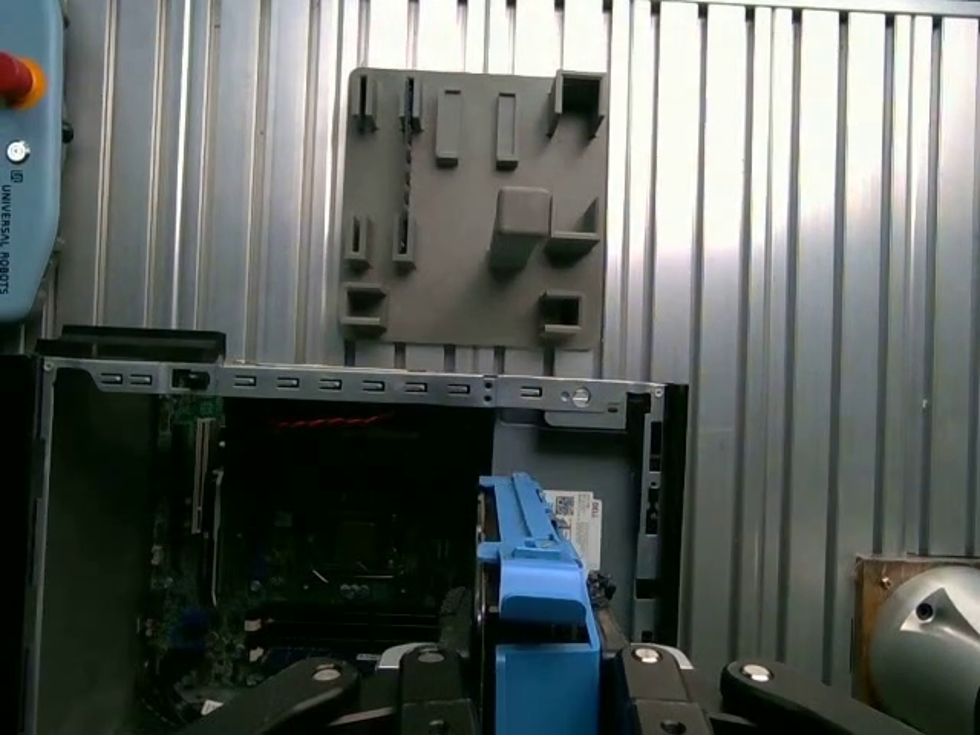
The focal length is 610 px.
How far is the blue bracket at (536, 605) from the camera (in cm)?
12.1
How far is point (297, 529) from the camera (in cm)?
46.1
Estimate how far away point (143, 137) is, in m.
0.478
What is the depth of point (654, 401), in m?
0.323
